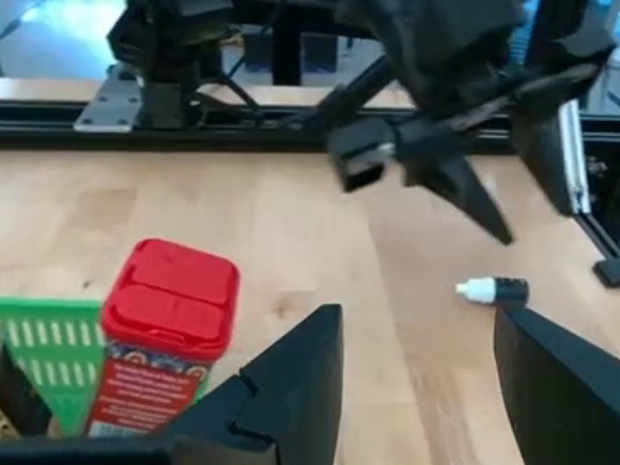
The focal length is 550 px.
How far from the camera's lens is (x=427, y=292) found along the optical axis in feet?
1.233

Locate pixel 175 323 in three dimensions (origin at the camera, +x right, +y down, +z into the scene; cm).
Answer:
(-4.8, 3.3, 20.8)

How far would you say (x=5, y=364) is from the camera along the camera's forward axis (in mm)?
199

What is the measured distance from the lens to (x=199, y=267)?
0.242 m

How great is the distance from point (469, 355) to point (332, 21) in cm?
62.6

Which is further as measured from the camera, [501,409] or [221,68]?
[221,68]

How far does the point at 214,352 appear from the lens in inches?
8.14

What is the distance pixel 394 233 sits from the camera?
43.3 centimetres

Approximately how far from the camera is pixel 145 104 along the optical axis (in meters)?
0.522

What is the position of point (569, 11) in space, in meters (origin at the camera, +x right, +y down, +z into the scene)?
(0.234, -0.200, 0.469)

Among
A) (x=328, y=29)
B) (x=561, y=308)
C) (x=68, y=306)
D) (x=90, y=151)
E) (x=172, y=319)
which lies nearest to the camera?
(x=172, y=319)

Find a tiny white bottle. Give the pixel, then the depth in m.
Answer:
(488, 289), 0.364 m

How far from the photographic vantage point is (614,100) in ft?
9.025

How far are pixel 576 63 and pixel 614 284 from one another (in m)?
0.167

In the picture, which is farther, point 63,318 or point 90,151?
point 90,151

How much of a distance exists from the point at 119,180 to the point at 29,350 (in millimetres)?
242

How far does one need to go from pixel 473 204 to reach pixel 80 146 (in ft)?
1.239

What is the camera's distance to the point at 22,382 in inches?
8.34
